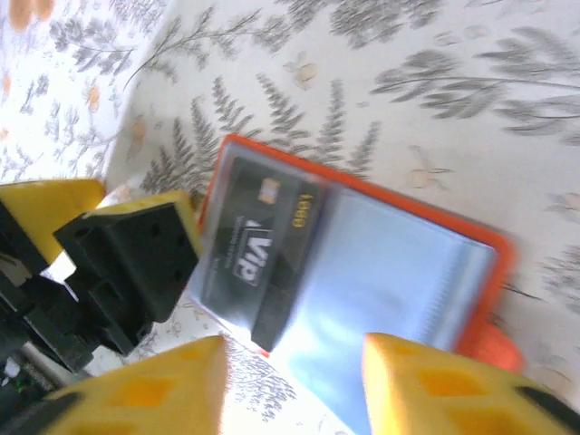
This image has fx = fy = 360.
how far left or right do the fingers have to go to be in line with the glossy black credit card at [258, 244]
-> Left by 0.7 in
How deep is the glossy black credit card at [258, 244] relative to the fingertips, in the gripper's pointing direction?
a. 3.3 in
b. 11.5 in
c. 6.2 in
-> a
